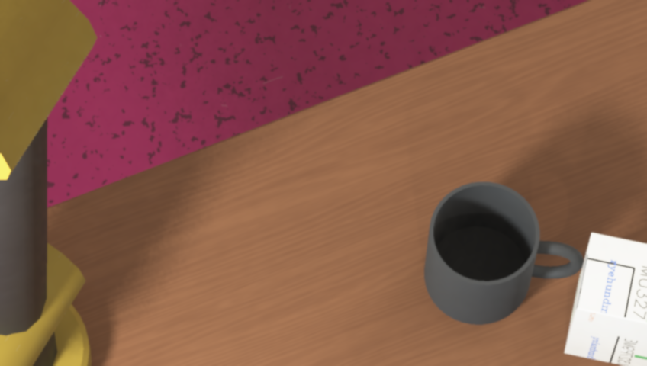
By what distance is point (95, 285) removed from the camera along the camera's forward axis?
7.287 feet

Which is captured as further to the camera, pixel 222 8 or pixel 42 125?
pixel 222 8

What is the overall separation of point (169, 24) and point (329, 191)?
983 mm

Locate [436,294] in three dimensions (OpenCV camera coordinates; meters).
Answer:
(0.086, 0.086, 2.199)

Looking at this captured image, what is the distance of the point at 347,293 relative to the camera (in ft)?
7.285

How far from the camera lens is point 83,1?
3.211 m

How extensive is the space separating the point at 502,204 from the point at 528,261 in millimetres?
67

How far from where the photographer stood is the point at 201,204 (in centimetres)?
224.7

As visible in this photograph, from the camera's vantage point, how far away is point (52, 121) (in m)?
3.157

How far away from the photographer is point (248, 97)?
10.399 feet

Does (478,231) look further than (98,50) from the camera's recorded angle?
No

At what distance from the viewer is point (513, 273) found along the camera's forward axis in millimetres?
2224

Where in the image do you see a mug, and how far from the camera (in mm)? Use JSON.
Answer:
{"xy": [487, 253], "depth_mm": 2230}

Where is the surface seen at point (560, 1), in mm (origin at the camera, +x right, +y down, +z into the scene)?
(266, -205, 3217)

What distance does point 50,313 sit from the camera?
6.723 feet

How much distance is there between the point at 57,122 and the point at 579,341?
111.4 cm

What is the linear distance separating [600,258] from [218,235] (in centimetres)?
31.0

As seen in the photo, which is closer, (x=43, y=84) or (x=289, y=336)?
(x=43, y=84)
